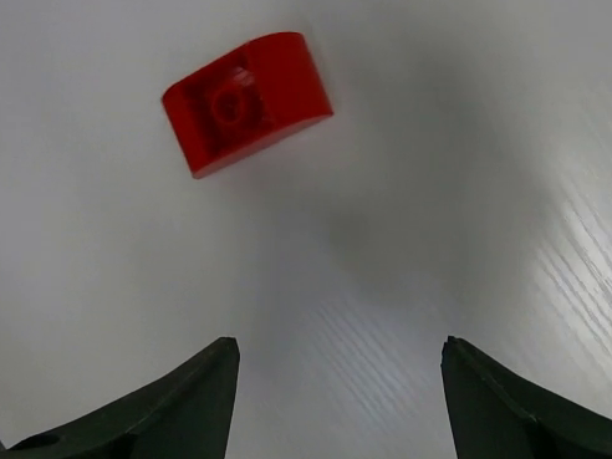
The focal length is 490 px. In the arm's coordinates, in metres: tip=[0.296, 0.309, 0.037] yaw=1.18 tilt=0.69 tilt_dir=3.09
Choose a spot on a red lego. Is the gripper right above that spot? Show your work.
Red lego: at (260, 93)
Going straight down, the gripper lands at: (374, 305)
Error right in the image ≈ -0.036 m
Error up in the image ≈ 0.078 m
Image right, in the arm's axes = (cos(yaw), sin(yaw)) = (cos(1.18), sin(1.18)) = (0.381, 0.925)
Image up, in the arm's axes = (-sin(yaw), cos(yaw)) = (-0.925, 0.381)
Move = error right × image right + error up × image up = -0.036 × (0.381, 0.925) + 0.078 × (-0.925, 0.381) = (-0.086, -0.004) m
Target = tip + move = (0.296, 0.309) + (-0.086, -0.004) = (0.210, 0.305) m
Length of the move = √((-0.086)² + (-0.004)²) = 0.086 m
Lined up (within 0.02 m)? 0.086 ≥ 0.02, so no
